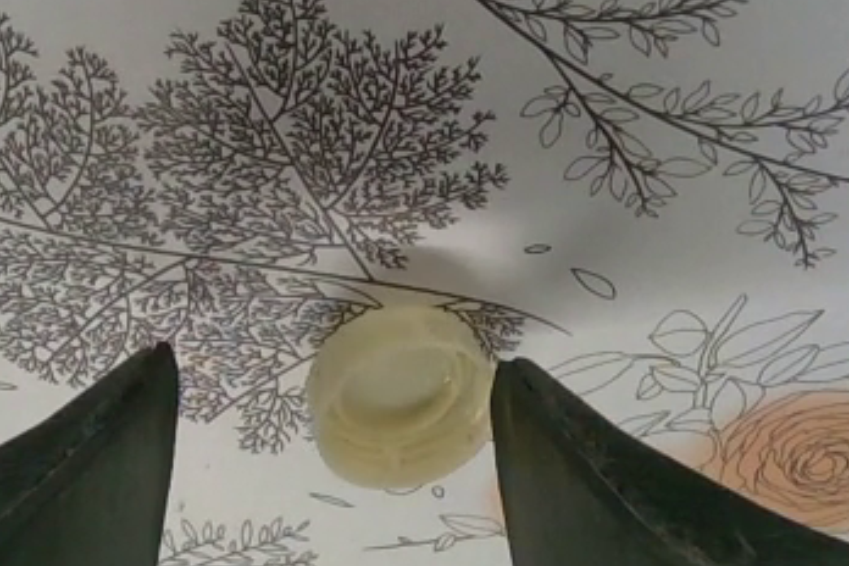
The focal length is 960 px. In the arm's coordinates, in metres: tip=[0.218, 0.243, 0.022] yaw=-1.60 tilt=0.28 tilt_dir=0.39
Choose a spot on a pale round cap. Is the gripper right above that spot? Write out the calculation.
Pale round cap: pixel (401, 391)
Spot straight below the gripper: (340, 333)
Error right in the image ≈ 0.010 m
Error up in the image ≈ -0.011 m
Image right, in the arm's axes = (cos(yaw), sin(yaw)) = (cos(-1.60), sin(-1.60)) = (-0.029, -1.000)
Image up, in the arm's axes = (-sin(yaw), cos(yaw)) = (1.000, -0.029)
Move = error right × image right + error up × image up = 0.010 × (-0.029, -1.000) + (-0.011) × (1.000, -0.029) = (-0.011, -0.010) m
Goal = tip + move = (0.218, 0.243) + (-0.011, -0.010) = (0.207, 0.233) m
Distance to move = √((-0.011)² + (-0.010)²) = 0.015 m
Lined up (within 0.02 m)? 0.015 < 0.02, so yes
